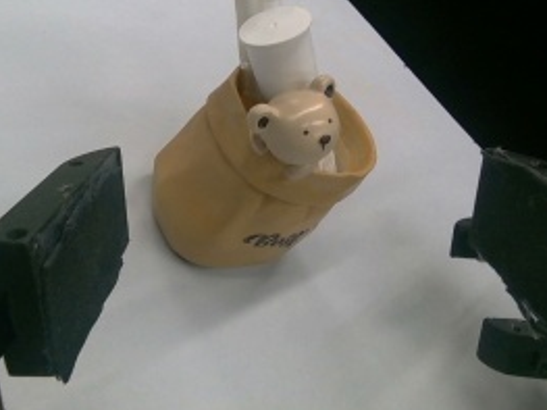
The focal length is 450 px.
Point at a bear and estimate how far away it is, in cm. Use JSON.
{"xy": [292, 123], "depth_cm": 15.0}
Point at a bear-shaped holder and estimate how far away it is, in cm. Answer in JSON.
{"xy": [236, 213], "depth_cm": 18.5}
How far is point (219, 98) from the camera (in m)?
0.184
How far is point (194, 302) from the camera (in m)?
0.202
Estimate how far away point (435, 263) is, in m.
0.318
